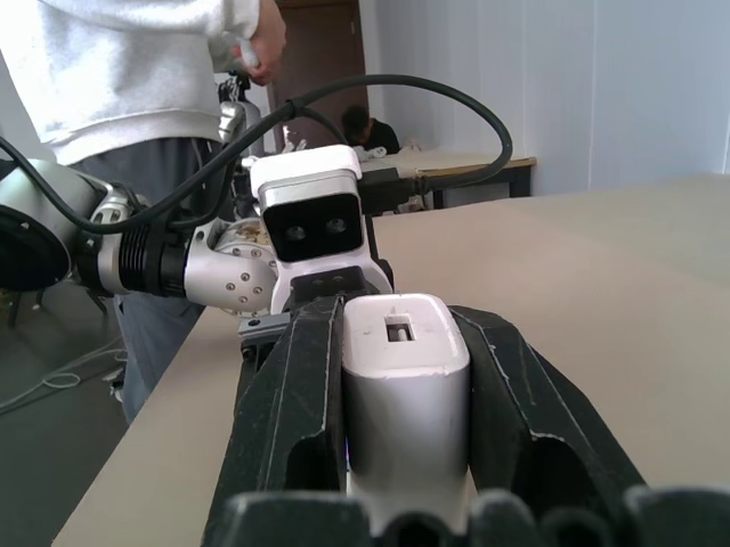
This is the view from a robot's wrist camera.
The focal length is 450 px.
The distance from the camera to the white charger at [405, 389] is 7.1cm.
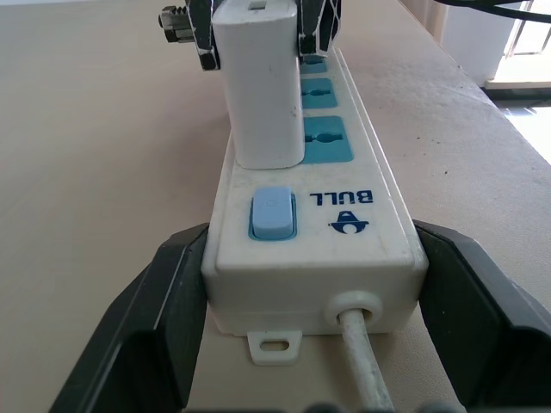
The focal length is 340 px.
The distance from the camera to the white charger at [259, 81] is 9.4cm.
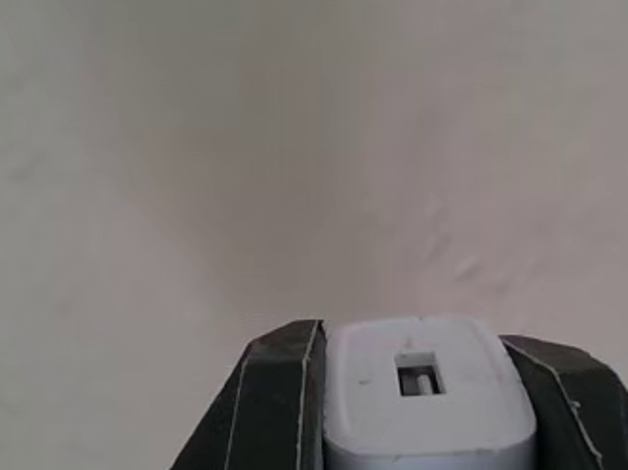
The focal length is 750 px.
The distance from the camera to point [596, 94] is 13.3cm.
